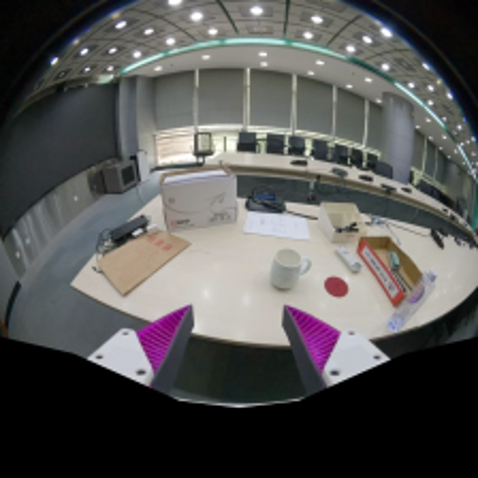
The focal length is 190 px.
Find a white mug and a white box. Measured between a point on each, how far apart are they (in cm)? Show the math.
White mug: at (289, 267), depth ≈ 48.3 cm
White box: at (199, 199), depth ≈ 74.1 cm
Difference in the image plane ≈ 38.0 cm
Depth difference = 74.1 - 48.3 = 25.8 cm
Straight-line distance = sqrt(difference in the image plane^2 + depth difference^2) = sqrt(38.0^2 + 25.8^2) = 45.9 cm
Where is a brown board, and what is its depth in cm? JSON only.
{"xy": [141, 259], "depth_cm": 62.8}
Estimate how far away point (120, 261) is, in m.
0.605
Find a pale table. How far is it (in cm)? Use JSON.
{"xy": [214, 274], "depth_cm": 59.4}
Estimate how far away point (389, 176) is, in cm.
265.4
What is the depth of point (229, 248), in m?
0.705
